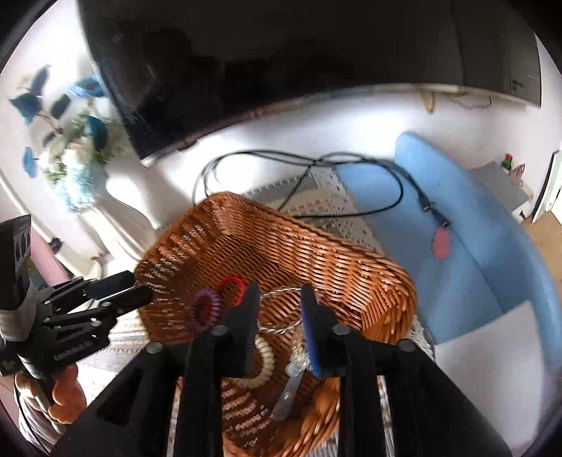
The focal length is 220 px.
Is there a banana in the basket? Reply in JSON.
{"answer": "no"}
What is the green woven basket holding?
The woven basket is brown, not green, and it holds bracelet-like rings and other small items.
How far is the dark screen located at (246, 63) from where the picture was taken? In mm, please.
164 mm
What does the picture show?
A black gripper reaches over a brown woven basket holding bracelet-like rings and other small items, with a dark screen, a black cord and a blue surface behind it.
Could you estimate how far the basket located at (316, 253) is from the camera? In mm, please.
203 mm
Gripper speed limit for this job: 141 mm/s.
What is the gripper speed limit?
141 mm/s
